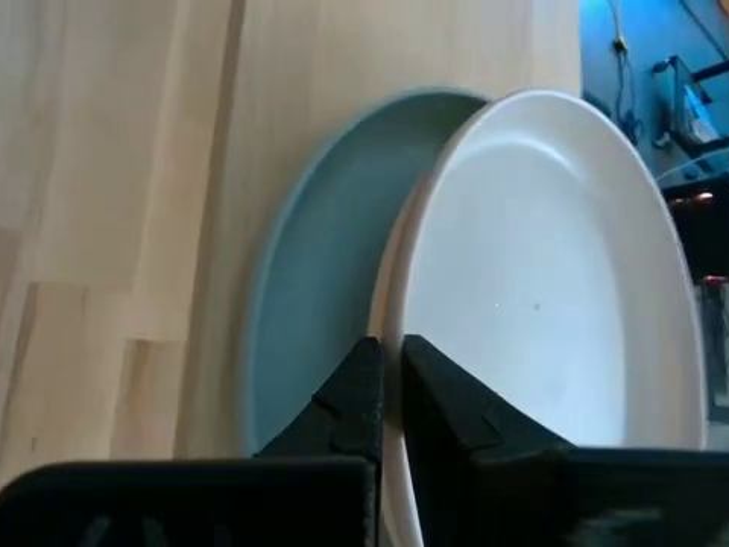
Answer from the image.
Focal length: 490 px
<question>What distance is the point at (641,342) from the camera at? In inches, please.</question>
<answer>8.9 in</answer>
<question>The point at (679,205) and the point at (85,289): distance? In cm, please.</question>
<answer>276.4 cm</answer>
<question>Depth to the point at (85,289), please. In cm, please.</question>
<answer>23.6 cm</answer>
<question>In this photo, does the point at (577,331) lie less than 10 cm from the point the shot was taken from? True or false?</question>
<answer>false</answer>
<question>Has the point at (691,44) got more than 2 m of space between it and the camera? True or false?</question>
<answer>true</answer>
